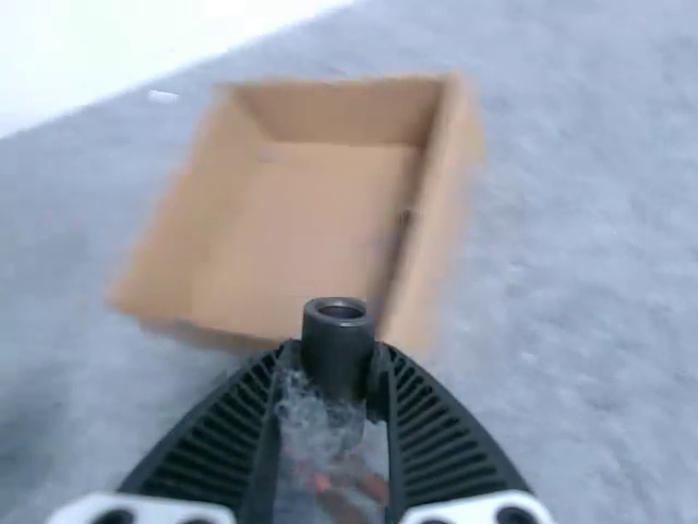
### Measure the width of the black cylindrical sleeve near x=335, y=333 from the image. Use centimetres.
1.7 centimetres

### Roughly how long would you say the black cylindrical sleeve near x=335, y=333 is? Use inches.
1.0 inches

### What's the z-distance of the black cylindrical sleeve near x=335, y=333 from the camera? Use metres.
0.109 metres

